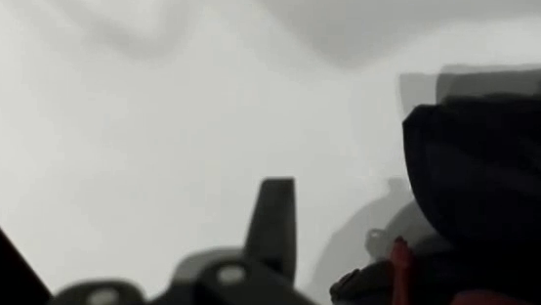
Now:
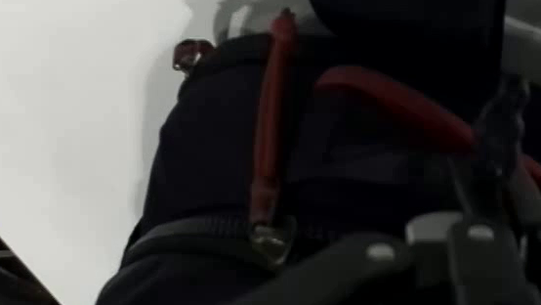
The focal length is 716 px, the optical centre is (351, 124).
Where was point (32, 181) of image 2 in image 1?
out of view
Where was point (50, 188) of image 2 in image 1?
out of view
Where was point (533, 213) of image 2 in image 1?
on the gripper
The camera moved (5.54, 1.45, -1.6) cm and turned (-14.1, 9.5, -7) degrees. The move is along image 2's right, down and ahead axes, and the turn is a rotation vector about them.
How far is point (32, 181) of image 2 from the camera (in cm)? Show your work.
Match in image 1: out of view, so can't triangulate
Estimated depth: about 51.3 cm
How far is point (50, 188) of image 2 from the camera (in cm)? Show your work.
Match in image 1: out of view, so can't triangulate
Estimated depth: about 51.3 cm
